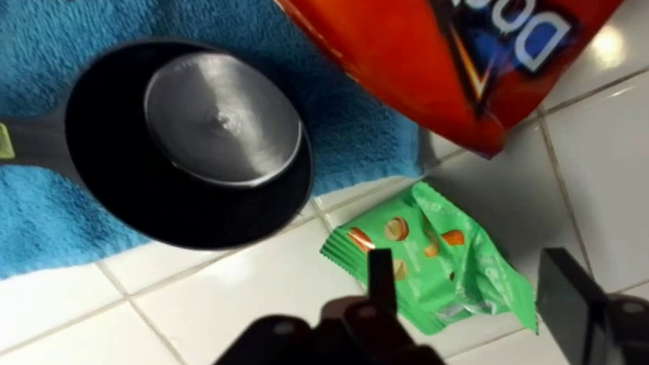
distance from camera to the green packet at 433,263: 24 cm
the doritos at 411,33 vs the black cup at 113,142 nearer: The doritos
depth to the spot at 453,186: 25 cm
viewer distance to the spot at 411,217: 25 cm
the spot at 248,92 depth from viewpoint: 24 cm
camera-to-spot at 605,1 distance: 19 cm
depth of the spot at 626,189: 25 cm
